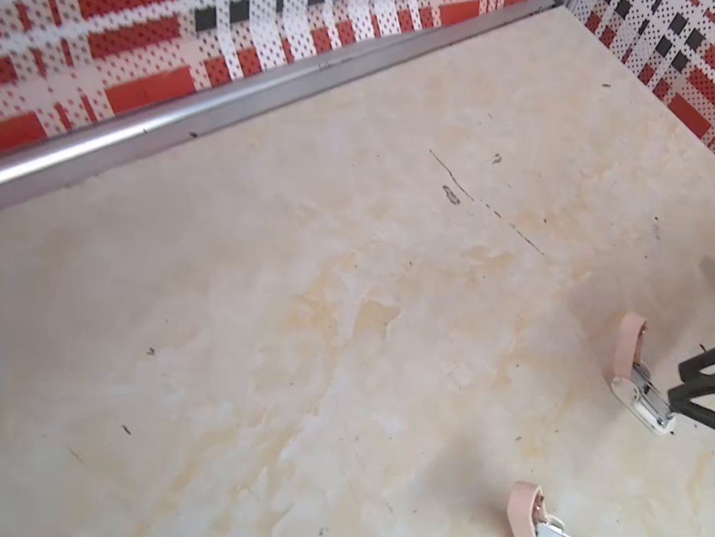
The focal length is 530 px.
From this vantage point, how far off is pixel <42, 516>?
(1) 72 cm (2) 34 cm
(2) 34 cm
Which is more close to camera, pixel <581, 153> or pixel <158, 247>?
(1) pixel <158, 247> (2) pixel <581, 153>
(1) pixel <158, 247>
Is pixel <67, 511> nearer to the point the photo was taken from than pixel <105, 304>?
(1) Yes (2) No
(1) Yes
